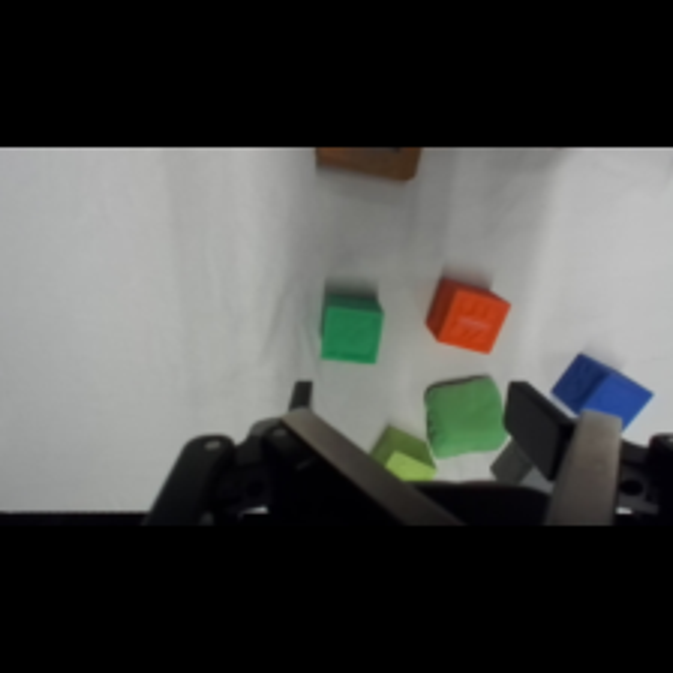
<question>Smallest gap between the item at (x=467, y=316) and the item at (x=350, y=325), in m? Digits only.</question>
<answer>0.052</answer>
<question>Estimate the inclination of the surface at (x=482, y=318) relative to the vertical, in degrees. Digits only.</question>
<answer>89</answer>
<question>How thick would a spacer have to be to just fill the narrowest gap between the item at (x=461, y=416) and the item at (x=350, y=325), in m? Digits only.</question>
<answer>0.091</answer>
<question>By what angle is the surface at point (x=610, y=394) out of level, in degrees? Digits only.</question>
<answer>5</answer>
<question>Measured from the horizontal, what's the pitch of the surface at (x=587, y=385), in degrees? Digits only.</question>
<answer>85</answer>
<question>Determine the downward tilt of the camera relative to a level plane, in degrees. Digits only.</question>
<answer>71</answer>
